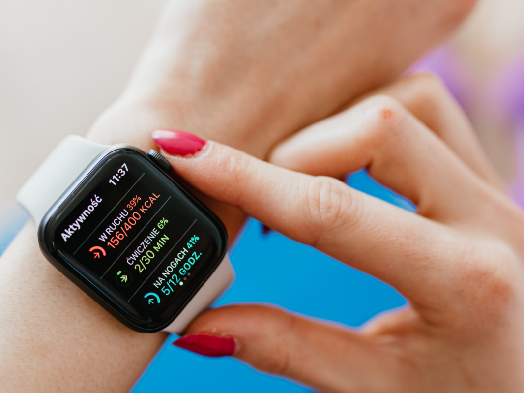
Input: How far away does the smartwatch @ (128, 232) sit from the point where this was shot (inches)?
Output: 6.1 in
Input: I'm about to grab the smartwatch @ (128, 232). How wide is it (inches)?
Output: 1.5 in
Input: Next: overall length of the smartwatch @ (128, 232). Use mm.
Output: 60 mm
